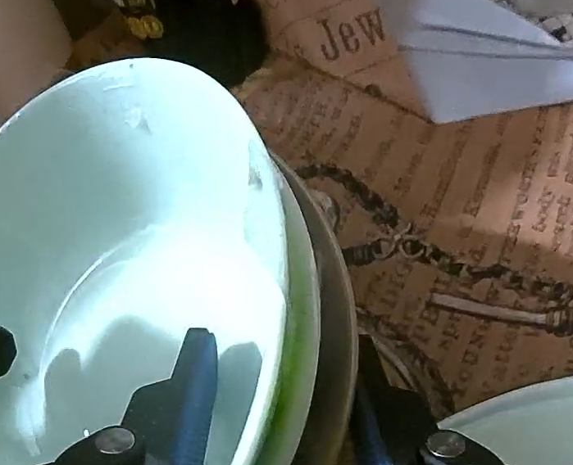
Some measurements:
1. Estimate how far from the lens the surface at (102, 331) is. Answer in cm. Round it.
Approx. 15 cm
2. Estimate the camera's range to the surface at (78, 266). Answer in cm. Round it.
Approx. 16 cm
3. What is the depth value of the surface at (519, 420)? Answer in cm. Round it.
Approx. 12 cm
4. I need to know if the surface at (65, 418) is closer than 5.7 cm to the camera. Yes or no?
No
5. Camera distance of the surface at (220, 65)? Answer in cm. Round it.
Approx. 28 cm
